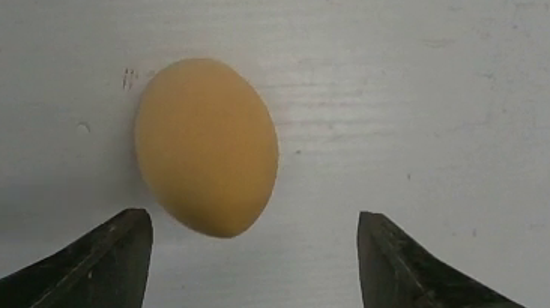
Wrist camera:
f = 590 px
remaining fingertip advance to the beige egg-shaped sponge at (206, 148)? 0.6 inches.
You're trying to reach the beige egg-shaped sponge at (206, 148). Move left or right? Left.
